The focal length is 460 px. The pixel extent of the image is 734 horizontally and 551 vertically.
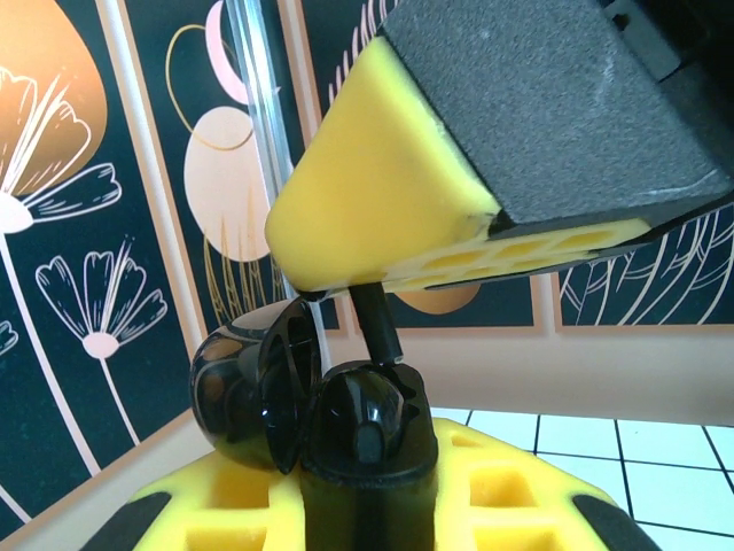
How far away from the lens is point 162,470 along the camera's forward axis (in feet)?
1.898

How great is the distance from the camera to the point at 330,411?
71 mm

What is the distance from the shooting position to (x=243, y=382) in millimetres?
65

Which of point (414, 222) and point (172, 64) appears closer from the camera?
point (414, 222)

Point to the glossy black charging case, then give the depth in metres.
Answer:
(365, 427), 0.065 metres

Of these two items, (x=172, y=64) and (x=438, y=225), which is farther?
(x=172, y=64)

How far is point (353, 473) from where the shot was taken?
0.206ft

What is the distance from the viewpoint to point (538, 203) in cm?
6.2

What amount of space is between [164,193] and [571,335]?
628 millimetres

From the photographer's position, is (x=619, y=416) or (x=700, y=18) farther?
(x=619, y=416)

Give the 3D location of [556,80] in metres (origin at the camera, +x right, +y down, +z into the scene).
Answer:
(0.028, -0.028, 0.065)

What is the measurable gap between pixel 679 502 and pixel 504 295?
344mm

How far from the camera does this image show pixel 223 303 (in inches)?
27.50

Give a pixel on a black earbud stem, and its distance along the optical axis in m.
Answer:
(374, 325), 0.085 m

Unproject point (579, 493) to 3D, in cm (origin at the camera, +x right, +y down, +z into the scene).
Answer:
(3.0, 3.0, 6.3)

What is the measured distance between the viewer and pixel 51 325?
46.9 centimetres

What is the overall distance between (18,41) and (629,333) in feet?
2.727

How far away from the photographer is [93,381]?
19.94 inches
